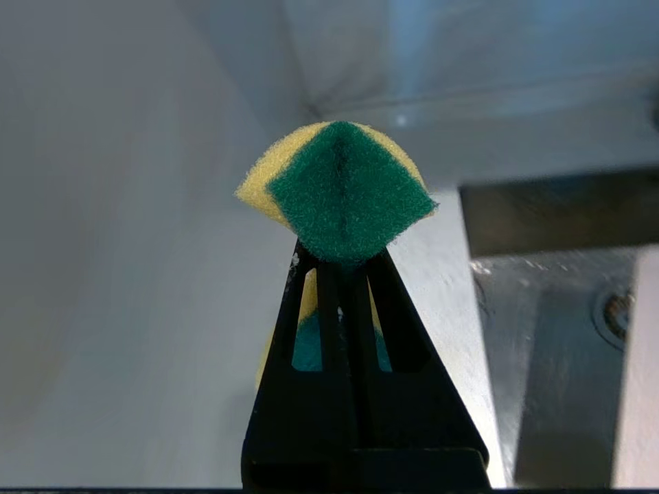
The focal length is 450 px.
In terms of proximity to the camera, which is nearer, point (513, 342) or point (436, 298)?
point (436, 298)

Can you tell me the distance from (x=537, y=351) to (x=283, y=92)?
0.516 metres

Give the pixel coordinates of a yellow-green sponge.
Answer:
[339,188]

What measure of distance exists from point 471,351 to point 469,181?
21.9 cm

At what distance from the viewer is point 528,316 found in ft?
2.287

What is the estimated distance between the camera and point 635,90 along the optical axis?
549 millimetres

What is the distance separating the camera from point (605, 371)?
0.649 meters

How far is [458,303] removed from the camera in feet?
1.640

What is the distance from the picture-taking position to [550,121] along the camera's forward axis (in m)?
0.585

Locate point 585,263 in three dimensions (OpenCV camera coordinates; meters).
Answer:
(0.399, 0.027, 0.721)

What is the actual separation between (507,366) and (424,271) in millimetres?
253

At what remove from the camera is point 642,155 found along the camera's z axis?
1.814 feet

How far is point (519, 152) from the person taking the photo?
57.6cm

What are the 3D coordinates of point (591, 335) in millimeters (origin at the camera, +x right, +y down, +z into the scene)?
(383, 131, 674)

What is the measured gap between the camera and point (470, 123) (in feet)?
1.965

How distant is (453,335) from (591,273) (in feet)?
1.189

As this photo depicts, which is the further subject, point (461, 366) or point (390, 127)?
point (390, 127)
